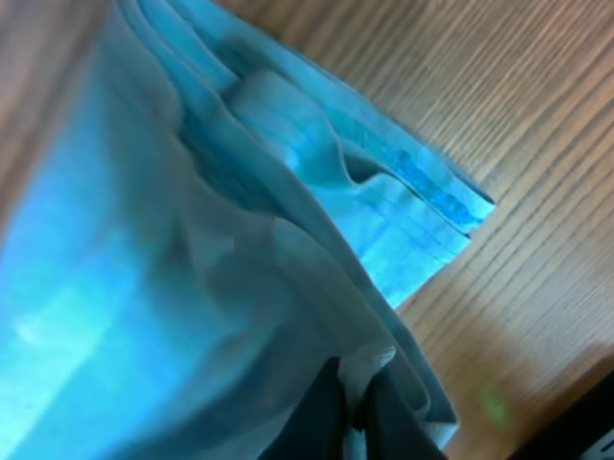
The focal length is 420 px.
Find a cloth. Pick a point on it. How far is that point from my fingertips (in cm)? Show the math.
Where the fingertips would meet: at (352, 380), depth ≈ 9.5 cm
Cloth: at (140, 294), depth ≈ 15.7 cm
Forward = object depth − fingertip depth = 15.7 − 9.5 = 6.2 cm
Right of the fingertips ≈ -8.1 cm
Down from the fingertips ≈ -1.0 cm
Straight-line distance = √(forward² + right² + down²) = √(6.2² + (-8.1)² + (-1.0)²) = 10.2 cm
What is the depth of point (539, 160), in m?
0.18
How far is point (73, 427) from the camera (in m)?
0.18
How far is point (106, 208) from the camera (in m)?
0.14
